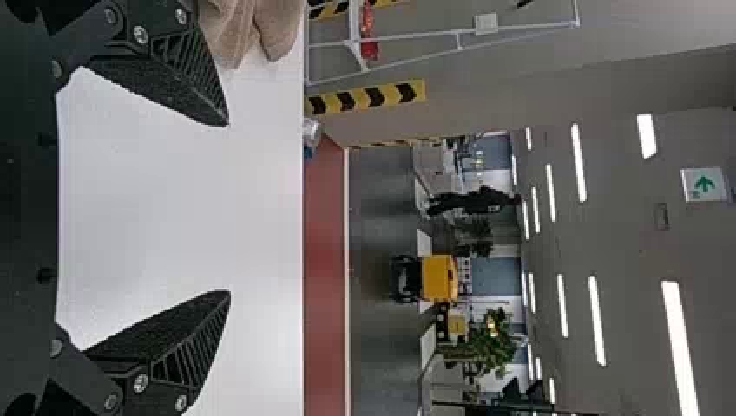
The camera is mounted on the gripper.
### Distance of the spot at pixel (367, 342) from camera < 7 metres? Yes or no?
Yes

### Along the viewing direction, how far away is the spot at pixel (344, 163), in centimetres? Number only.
320.1

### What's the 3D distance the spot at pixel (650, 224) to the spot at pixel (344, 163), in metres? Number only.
3.062

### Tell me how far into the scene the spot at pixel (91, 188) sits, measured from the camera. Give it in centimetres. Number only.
24.7

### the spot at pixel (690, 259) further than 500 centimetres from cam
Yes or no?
No

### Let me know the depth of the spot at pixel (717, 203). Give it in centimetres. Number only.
264.3

